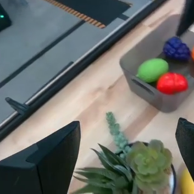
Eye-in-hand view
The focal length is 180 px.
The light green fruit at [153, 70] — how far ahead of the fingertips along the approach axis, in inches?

approximately 11.1in

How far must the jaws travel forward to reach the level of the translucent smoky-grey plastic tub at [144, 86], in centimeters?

approximately 24.0cm

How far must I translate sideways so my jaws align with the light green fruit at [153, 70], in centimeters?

right: 8.1cm

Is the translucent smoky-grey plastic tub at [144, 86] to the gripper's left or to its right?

right

